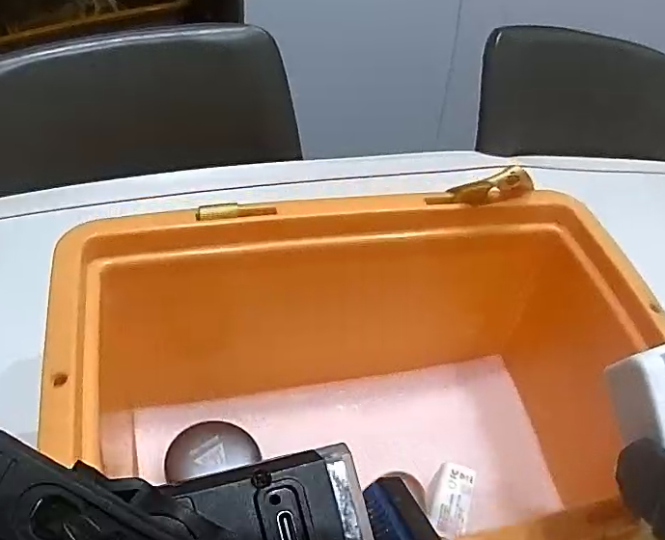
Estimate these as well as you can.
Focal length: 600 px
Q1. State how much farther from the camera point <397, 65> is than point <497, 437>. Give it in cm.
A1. 63.4 centimetres

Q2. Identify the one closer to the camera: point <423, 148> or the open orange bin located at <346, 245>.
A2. The open orange bin located at <346, 245>

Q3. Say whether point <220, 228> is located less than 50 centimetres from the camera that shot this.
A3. Yes

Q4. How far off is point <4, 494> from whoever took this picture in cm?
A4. 6.7 centimetres

